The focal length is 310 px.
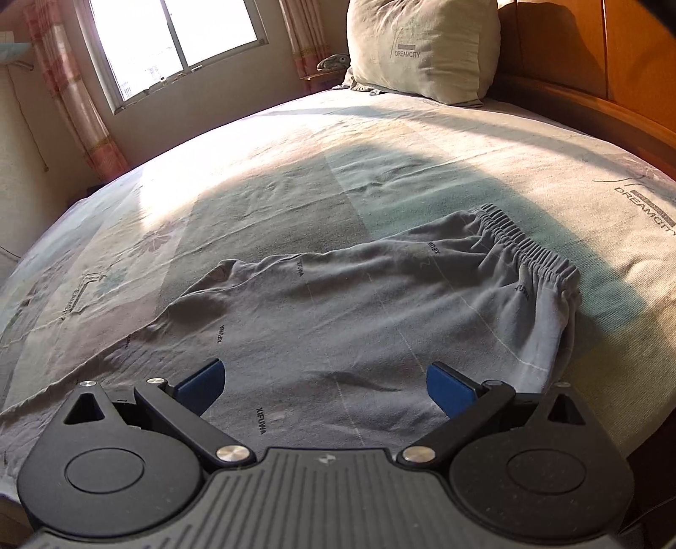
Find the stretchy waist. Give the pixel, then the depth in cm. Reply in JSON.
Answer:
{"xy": [523, 249], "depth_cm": 19.3}

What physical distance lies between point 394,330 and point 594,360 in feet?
0.455

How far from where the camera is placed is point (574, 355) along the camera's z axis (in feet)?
0.484

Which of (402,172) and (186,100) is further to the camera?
(186,100)

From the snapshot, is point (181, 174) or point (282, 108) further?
point (282, 108)

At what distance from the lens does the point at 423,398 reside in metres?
0.164

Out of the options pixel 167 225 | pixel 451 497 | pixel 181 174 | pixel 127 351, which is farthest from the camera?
pixel 181 174

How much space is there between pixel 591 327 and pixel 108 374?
40.1 centimetres

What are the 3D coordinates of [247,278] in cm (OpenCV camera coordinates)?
(-7.4, -1.1, 28.3)

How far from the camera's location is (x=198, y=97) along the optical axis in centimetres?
201.5

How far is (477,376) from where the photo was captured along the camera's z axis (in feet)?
0.533

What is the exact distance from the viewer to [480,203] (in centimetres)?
28.6

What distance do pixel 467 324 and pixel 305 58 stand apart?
243.3cm

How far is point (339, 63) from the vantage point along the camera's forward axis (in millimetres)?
1490

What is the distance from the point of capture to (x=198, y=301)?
267 mm

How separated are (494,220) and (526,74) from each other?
0.612 metres

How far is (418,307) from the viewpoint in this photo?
8.29 inches

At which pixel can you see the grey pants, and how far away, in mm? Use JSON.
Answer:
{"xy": [380, 321], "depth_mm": 212}

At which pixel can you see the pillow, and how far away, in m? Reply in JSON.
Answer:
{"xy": [422, 47], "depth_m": 0.558}

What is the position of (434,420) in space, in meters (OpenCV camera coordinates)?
(0.057, 0.069, 0.151)
